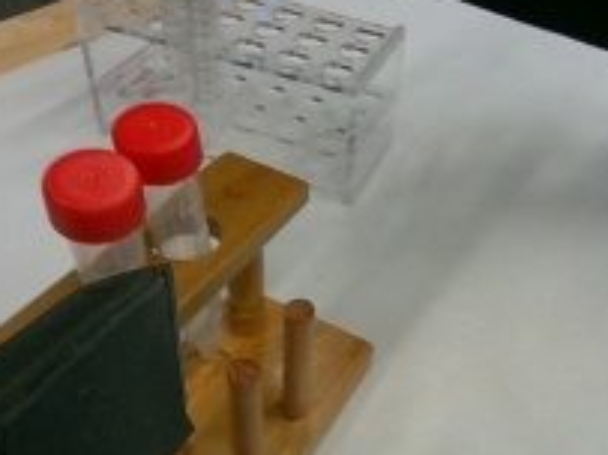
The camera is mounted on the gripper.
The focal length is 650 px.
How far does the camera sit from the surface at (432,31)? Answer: ~21.2 inches
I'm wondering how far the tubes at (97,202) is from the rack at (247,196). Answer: ~3.2 inches
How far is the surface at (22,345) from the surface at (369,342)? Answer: ~8.2 inches
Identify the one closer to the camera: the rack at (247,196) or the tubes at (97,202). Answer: the tubes
